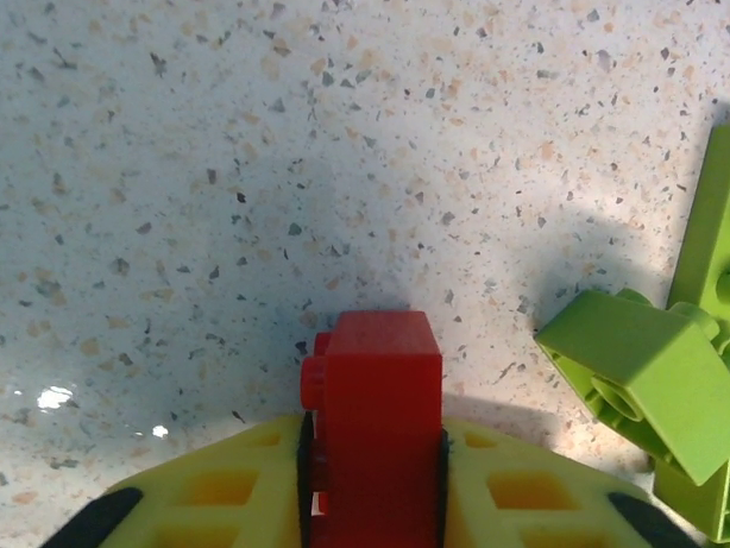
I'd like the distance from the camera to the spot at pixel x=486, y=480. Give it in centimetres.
6.7 cm.
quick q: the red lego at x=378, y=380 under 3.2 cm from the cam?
No.
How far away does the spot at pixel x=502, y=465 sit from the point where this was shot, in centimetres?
7.0 cm.
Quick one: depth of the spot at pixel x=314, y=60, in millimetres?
95 mm.
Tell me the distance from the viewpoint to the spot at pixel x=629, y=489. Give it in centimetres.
6.3 cm.
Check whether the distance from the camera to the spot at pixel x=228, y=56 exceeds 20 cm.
No.
